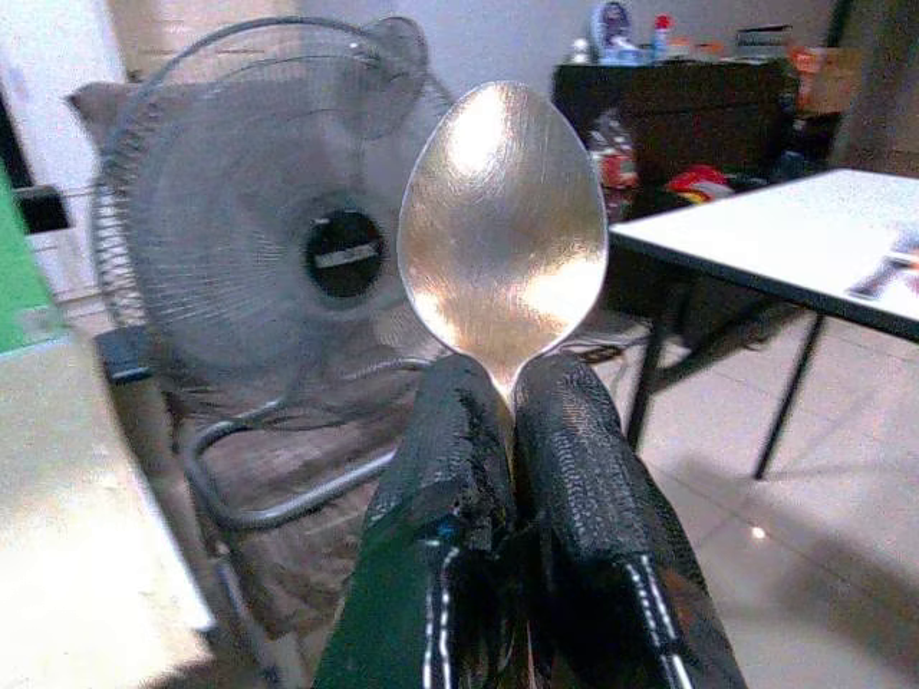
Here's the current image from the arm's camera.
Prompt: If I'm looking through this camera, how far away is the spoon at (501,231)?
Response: 11.6 cm

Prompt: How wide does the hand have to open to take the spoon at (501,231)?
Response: 4.6 cm

